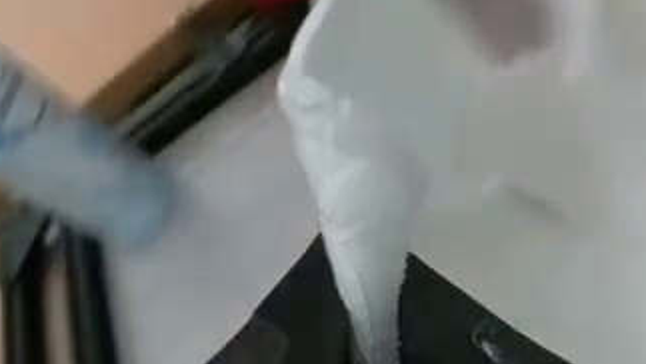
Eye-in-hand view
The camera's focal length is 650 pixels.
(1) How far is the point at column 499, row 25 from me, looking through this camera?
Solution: The z-distance from the camera to the point at column 499, row 25 is 33.9 cm.
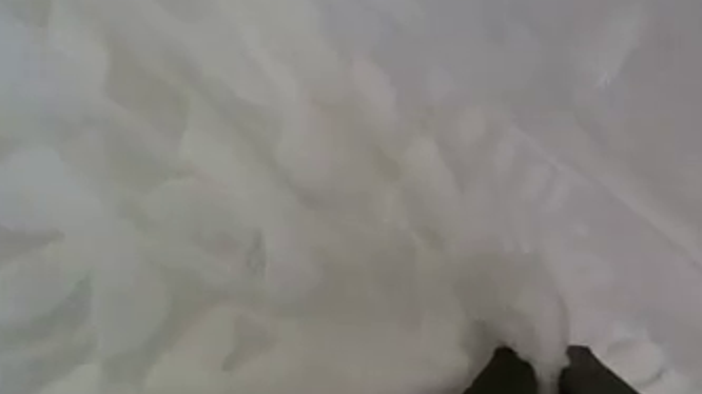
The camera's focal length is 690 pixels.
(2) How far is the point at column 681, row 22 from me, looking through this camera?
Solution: The z-distance from the camera to the point at column 681, row 22 is 14.4 cm.
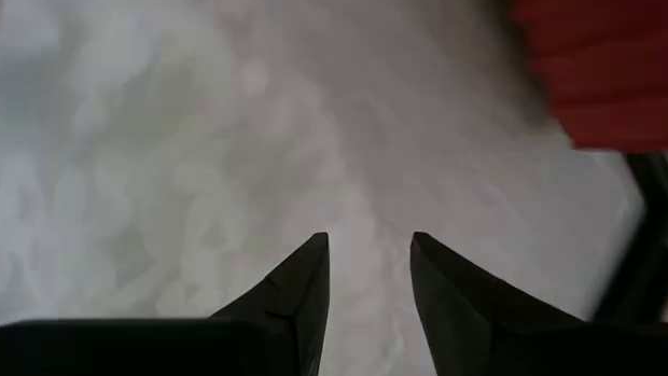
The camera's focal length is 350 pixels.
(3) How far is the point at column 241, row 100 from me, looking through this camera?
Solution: The z-distance from the camera to the point at column 241, row 100 is 15.7 cm.
